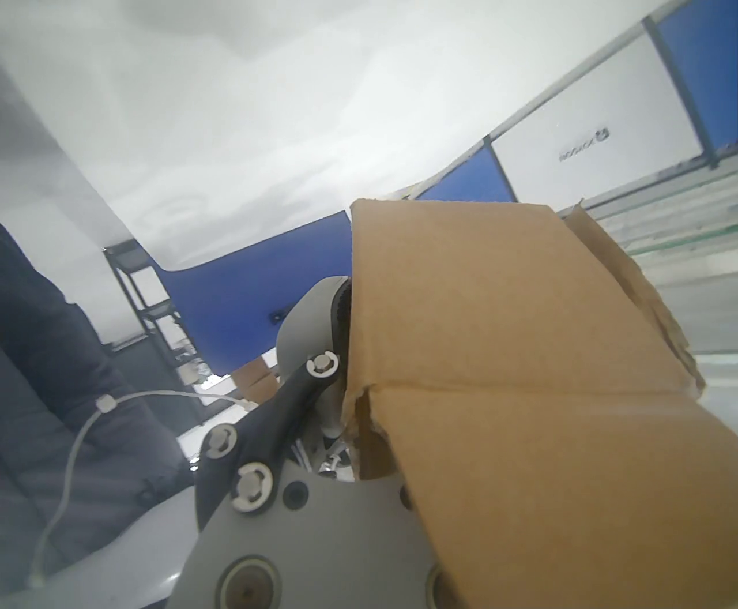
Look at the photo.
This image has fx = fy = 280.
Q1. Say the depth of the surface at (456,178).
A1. 3287 mm.

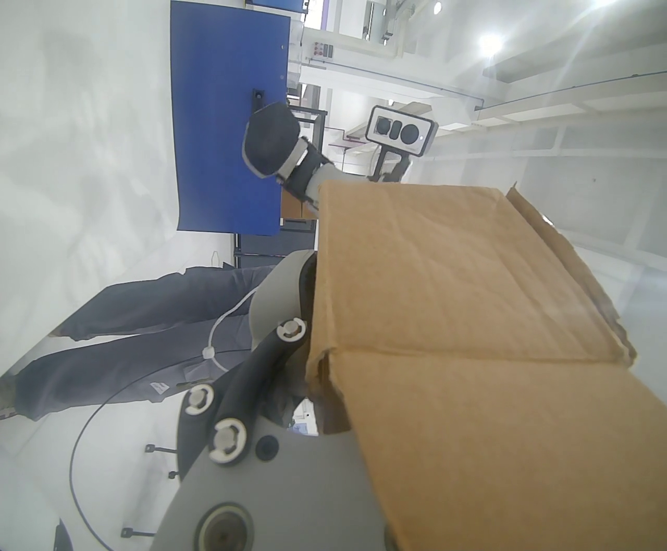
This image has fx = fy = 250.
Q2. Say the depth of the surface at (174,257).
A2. 1983 mm.

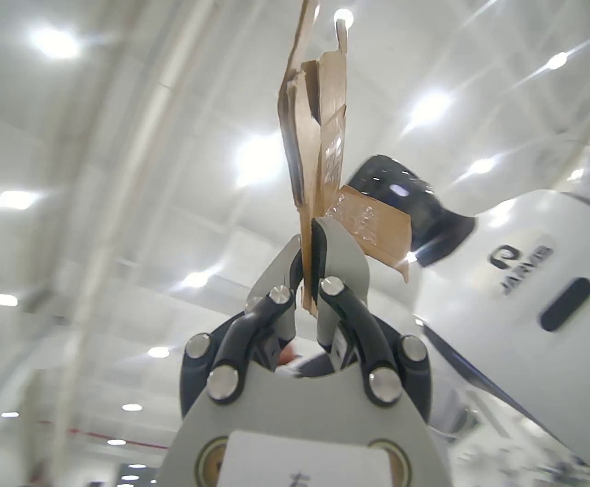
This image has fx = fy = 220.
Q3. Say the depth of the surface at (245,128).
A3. 3660 mm.

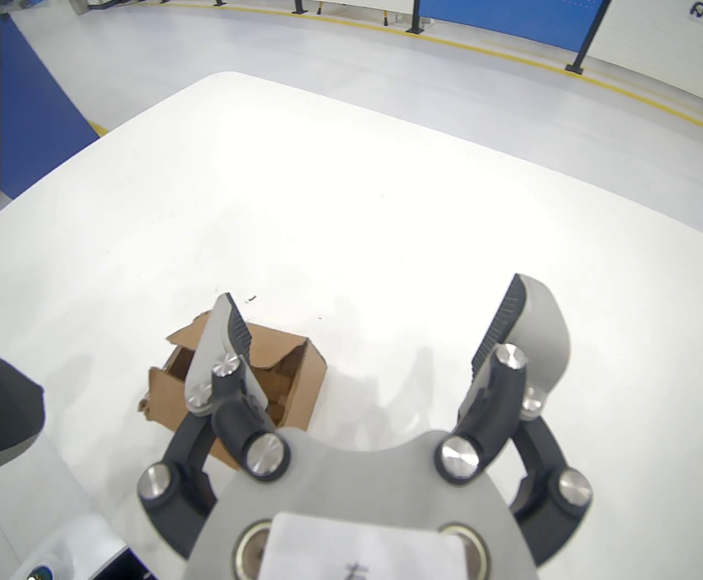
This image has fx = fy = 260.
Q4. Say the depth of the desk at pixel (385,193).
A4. 360 mm.

